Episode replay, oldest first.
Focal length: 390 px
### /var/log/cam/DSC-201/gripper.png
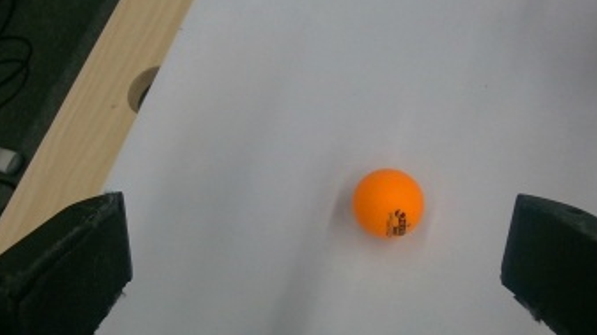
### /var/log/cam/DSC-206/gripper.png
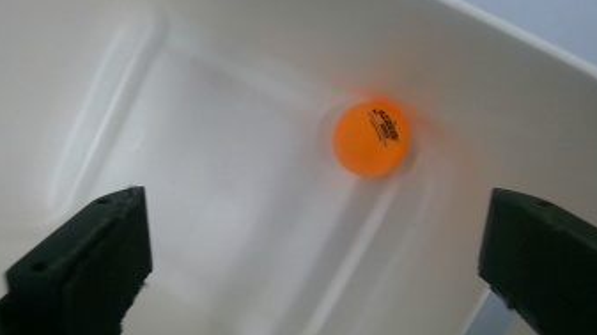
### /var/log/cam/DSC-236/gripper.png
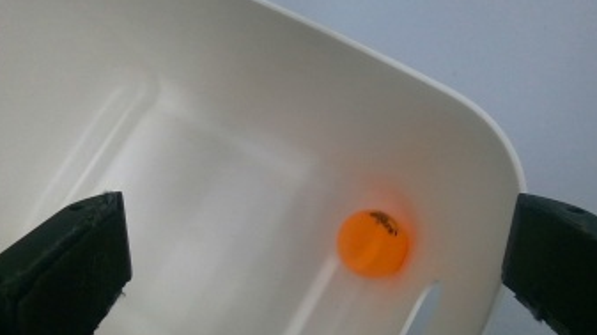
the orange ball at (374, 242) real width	4.5 centimetres
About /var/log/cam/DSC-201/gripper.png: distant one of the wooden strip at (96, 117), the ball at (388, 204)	the wooden strip
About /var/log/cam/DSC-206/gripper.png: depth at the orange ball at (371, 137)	22.4 centimetres
